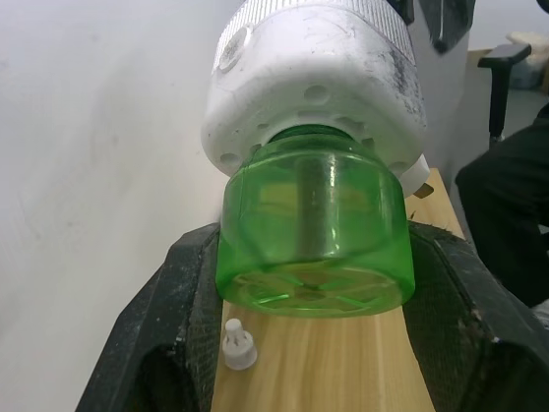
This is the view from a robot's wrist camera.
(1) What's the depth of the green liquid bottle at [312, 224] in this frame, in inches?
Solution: That's 2.7 in.
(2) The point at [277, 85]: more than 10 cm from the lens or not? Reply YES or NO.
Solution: NO
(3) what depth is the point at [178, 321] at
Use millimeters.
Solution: That's 62 mm.
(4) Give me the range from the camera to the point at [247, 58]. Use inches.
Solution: Close to 3.3 in.
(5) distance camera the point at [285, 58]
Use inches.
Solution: The camera is 3.1 in from the point at [285, 58].
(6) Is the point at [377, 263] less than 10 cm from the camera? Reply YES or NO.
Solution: YES
